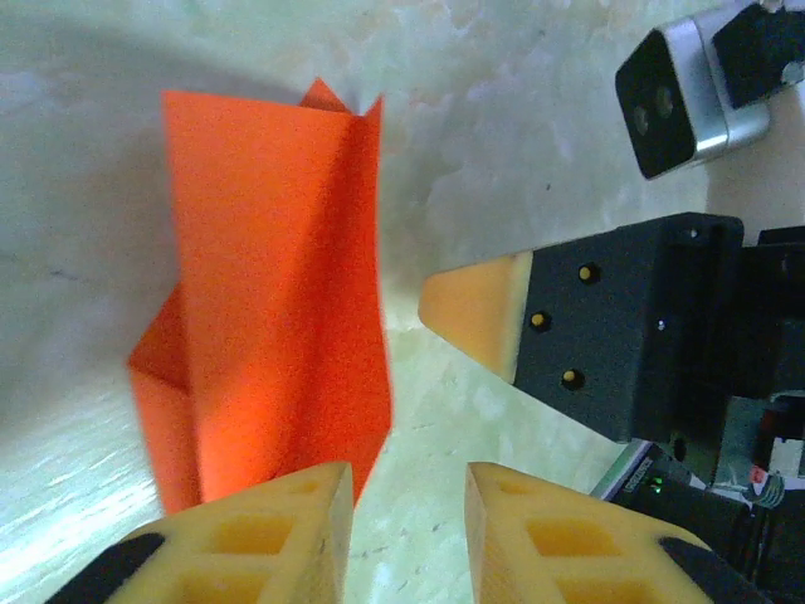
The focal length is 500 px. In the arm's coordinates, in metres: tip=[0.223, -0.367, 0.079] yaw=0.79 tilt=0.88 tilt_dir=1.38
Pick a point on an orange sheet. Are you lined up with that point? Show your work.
Orange sheet: pixel (281, 380)
Where the gripper would land if lowered straight down: (254, 395)
Error right in the image ≈ 0.008 m
Error up in the image ≈ 0.003 m
Image right, in the arm's axes = (cos(yaw), sin(yaw)) = (cos(0.79), sin(0.79)) = (0.704, 0.710)
Image up, in the arm's axes = (-sin(yaw), cos(yaw)) = (-0.710, 0.704)
Move = error right * image right + error up * image up = 0.008 * (0.704, 0.710) + 0.003 * (-0.710, 0.704) = (0.004, 0.008) m
New position = tip + move = (0.223, -0.367) + (0.004, 0.008) = (0.227, -0.359) m
Distance to move = sqrt(0.004^2 + 0.008^2) = 0.009 m
Lined up (within 0.02 m)? 0.009 < 0.02, so yes
